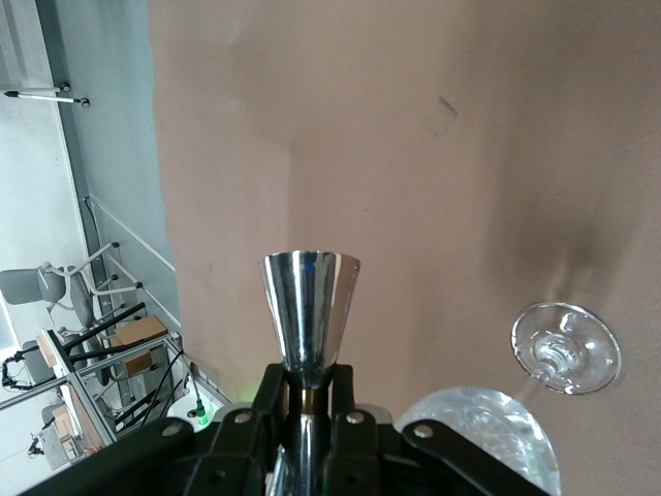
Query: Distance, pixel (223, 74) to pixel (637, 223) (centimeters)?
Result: about 43.9 cm
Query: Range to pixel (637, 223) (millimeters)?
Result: about 230 mm
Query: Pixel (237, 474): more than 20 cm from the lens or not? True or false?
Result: false
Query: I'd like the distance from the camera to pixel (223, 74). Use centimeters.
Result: about 47.5 cm
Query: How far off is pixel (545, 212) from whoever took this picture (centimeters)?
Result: about 26.4 cm
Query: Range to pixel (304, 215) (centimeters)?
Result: about 44.0 cm
